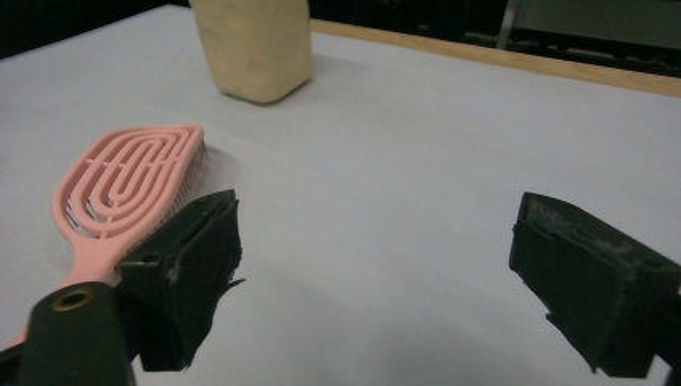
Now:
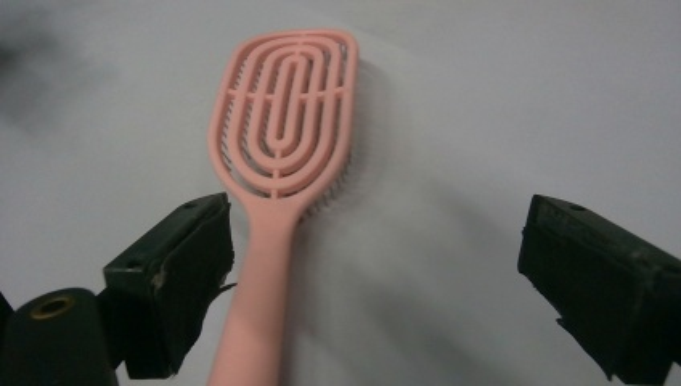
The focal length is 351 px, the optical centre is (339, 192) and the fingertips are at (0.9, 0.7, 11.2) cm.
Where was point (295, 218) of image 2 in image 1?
[116, 252]
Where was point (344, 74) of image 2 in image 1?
[184, 148]
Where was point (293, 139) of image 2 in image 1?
[131, 192]
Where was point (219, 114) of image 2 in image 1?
[69, 179]
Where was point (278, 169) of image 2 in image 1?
[112, 216]
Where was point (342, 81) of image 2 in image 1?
[181, 152]
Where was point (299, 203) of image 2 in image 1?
[122, 239]
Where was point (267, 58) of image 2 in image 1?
[129, 141]
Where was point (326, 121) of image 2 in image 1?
[161, 178]
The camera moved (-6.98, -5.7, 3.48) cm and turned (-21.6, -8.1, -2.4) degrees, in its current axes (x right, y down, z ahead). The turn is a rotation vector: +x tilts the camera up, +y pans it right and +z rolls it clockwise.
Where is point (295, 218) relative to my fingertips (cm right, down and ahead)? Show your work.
In image 1: (116, 252)
Lens distortion: small
Corrected for the turn = (116, 252) rotated by (21.6, 8.1, 2.4) degrees = (179, 110)
Parallax in x = 179 - 295 = -116 px
Pixels from centre = 179 - 339 = -160 px
Depth = (focal length * move right - pixels from centre * move ahead) / parallax = (351 * (-6.98) - (-160) * 3.48) / (-116) = (-2449.98 - (-556.8)) / (-116) = -1893.18 / (-116) = 16.3 cm
Right of the camera = (x - centre x) * depth / focal length = (295 - 339) * 16.3 / 351 = -2.0 cm
Down from the camera = (y - centre y) * depth / focal length = (218 - 192) * 16.3 / 351 = 1.2 cm
From the fingertips = (right, down, depth) - fingertips = (-2.0, 1.2, 16.3) - (0.9, 0.7, 11.2) = (-2.9, 0.5, 5.1) cm
Between the fingers? no
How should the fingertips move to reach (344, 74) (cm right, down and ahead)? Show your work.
In image 1: (184, 148)
Lens distortion: small
Corrected for the turn = (184, 148) rotated by (21.6, 8.1, 2.4) degrees = (230, 0)
Parallax in x = 230 - 344 = -114 px
Pixels from centre = 230 - 339 = -109 px
Depth = (focal length * move right - pixels from centre * move ahead) / parallax = (351 * (-6.98) - (-109) * 3.48) / (-114) = (-2449.98 - (-379.32)) / (-114) = -2070.66 / (-114) = 18.2 cm
Right of the camera = (x - centre x) * depth / focal length = (344 - 339) * 18.2 / 351 = 0.3 cm
Down from the camera = (y - centre y) * depth / focal length = (74 - 192) * 18.2 / 351 = -6.1 cm
From the fingertips = (right, down, depth) - fingertips = (0.3, -6.1, 18.2) - (0.9, 0.7, 11.2) = (-0.6, -6.8, 7.0) cm
Between the fingers? no
